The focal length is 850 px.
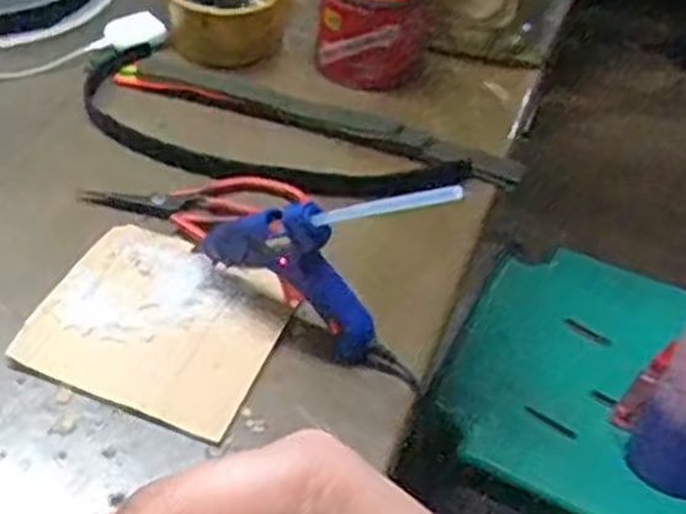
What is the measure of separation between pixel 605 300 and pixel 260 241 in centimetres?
64.8

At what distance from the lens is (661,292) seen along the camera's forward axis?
3.610 feet

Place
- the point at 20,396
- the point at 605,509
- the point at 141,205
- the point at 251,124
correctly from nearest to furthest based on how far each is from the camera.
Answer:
the point at 20,396 < the point at 141,205 < the point at 251,124 < the point at 605,509

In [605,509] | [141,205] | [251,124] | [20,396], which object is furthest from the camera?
[605,509]

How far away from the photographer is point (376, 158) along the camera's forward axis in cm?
74.9

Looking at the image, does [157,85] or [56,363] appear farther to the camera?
[157,85]

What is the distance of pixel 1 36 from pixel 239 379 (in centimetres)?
50.3

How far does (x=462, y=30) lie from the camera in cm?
86.7

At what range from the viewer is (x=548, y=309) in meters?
1.066

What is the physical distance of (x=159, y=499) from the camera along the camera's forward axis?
0.157m

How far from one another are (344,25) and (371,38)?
30 millimetres

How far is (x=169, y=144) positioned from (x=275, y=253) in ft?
0.706

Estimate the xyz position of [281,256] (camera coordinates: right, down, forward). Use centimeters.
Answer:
(-4.0, 0.0, 54.8)

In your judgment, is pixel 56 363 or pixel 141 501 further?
pixel 56 363

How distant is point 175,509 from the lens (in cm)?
15.7

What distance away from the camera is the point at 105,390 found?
0.522 m

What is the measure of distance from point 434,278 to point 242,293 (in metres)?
0.232

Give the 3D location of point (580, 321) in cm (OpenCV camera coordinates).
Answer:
(27.8, 8.0, 107.0)

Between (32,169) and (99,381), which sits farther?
(32,169)

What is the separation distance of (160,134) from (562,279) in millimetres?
560

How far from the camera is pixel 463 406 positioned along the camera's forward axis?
902mm

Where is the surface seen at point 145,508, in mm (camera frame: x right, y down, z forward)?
(-37, 48, 155)

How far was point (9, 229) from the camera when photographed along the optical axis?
0.623m
